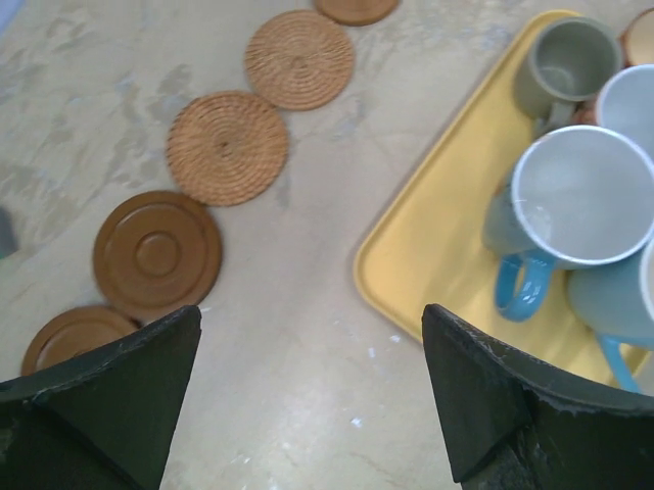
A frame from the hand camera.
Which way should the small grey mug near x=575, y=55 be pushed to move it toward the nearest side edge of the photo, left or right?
right
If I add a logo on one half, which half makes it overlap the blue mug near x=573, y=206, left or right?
right
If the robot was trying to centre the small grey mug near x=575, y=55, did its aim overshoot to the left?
yes
